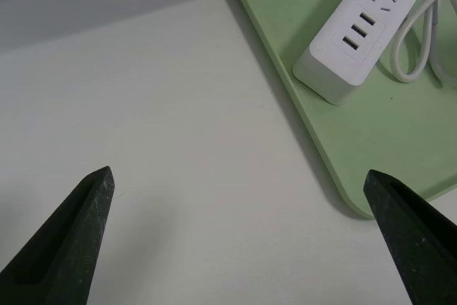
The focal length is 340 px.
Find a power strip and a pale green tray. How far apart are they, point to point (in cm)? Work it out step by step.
Power strip: pixel (339, 58), depth ~ 24.6 cm
Pale green tray: pixel (423, 132), depth ~ 28.0 cm
Offset across the image ~ 9.5 cm
Depth offset = 28.0 - 24.6 = 3.4 cm
Straight-line distance = sqrt(offset across the image**2 + depth offset**2) = sqrt(9.5**2 + 3.4**2) = 10.1 cm
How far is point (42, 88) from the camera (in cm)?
24.2
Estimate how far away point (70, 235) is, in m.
0.087
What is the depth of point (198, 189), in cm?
24.2
